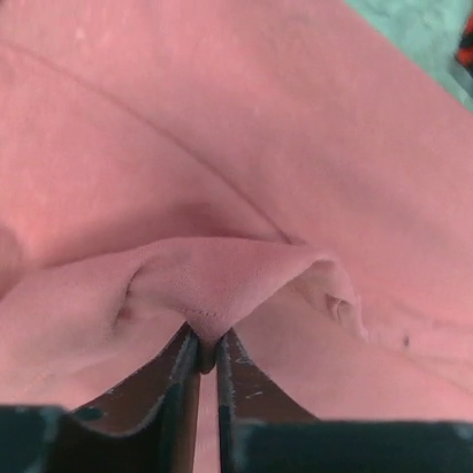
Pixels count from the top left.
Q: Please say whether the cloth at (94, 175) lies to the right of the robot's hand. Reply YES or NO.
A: NO.
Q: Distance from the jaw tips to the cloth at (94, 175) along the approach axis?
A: 5.5 cm.
